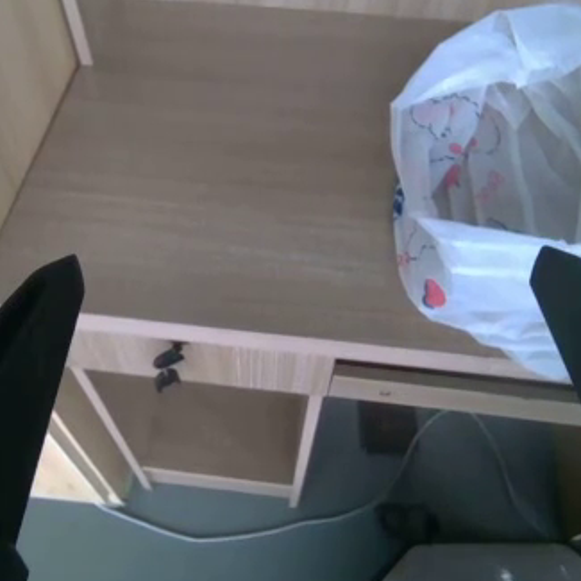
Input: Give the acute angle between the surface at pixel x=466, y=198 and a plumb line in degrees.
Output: 86
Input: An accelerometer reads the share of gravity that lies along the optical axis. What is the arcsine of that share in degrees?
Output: 56
